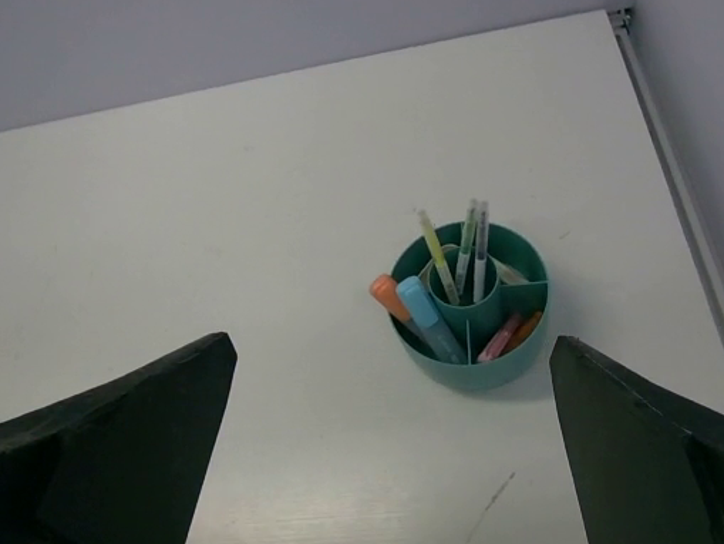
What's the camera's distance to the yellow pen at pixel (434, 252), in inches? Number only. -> 18.9
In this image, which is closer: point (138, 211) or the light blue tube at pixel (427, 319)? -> light blue tube at pixel (427, 319)
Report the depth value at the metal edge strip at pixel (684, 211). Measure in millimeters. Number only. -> 578
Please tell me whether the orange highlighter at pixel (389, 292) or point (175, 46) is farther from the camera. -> point (175, 46)
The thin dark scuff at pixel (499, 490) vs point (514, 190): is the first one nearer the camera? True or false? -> true
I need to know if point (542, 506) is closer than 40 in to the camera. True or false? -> true
